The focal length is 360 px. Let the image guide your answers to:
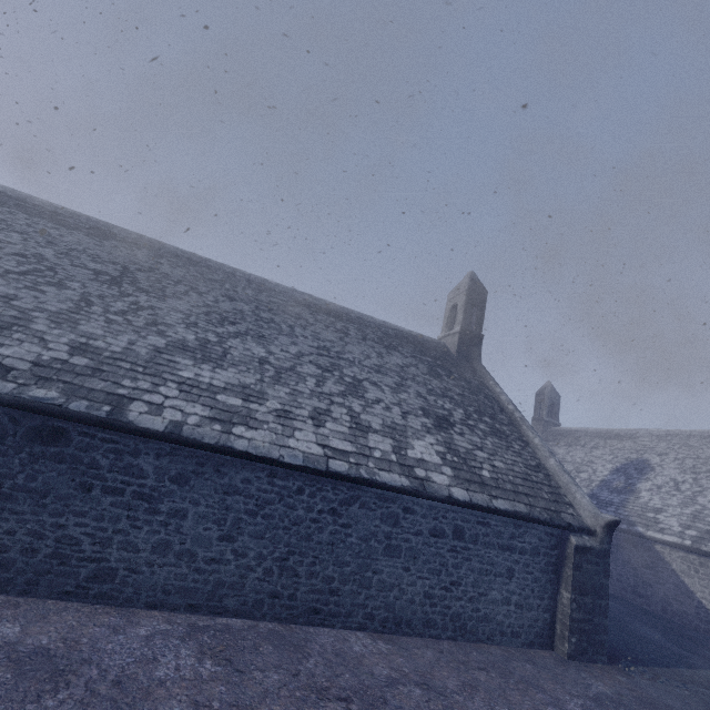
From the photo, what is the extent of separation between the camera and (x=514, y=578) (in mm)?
8438

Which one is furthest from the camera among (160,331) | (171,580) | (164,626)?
(160,331)

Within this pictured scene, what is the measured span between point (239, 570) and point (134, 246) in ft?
37.2

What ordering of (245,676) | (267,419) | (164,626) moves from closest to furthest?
(245,676) → (164,626) → (267,419)

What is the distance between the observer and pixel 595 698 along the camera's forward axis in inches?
266

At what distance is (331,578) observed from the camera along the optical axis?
7117 mm

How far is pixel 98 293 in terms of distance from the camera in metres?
9.14

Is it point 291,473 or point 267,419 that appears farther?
point 267,419

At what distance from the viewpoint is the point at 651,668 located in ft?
28.9

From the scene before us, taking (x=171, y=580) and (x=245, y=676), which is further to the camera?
(x=171, y=580)

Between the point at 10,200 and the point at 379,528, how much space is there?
15462 millimetres

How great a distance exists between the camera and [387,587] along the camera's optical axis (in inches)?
293

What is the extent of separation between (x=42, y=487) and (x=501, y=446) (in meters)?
10.9

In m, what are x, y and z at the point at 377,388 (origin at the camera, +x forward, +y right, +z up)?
(10.74, 0.69, -1.02)

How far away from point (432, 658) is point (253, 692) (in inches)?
145

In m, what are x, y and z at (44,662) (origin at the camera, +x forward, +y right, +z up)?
(4.41, -3.85, -3.82)

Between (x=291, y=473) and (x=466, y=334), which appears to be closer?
(x=291, y=473)

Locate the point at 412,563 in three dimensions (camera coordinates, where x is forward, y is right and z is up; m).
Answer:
(7.71, 1.24, -4.52)

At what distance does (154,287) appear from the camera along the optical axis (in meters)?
10.5

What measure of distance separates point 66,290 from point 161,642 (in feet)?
26.3

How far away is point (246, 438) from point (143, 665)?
11.4 feet

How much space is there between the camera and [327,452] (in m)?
7.73

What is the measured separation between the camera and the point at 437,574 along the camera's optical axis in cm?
785
